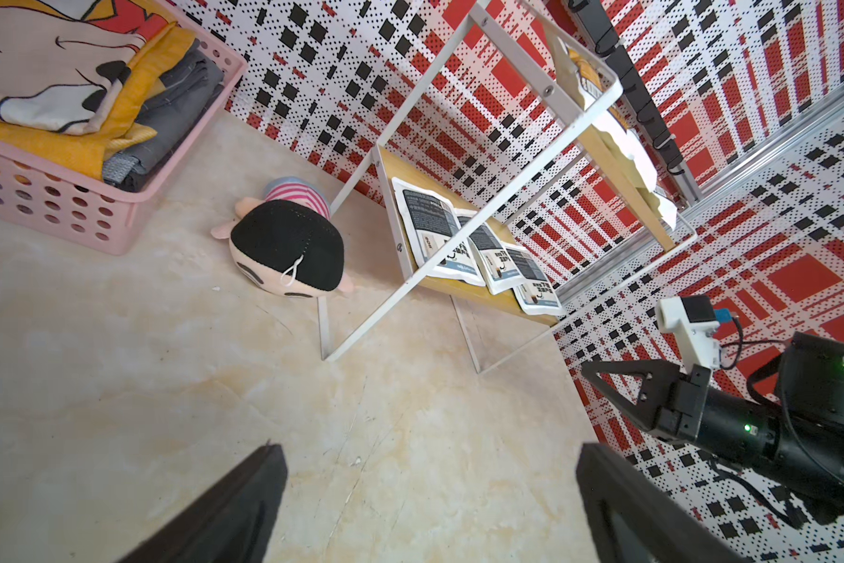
shift to point the fingers at the pink basket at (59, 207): 0.282 m to the left, 0.025 m up
sideways move to the yellow cloth at (78, 152): 0.259 m to the left
Up or down in image to aim the gripper at the yellow cloth at (78, 152): up
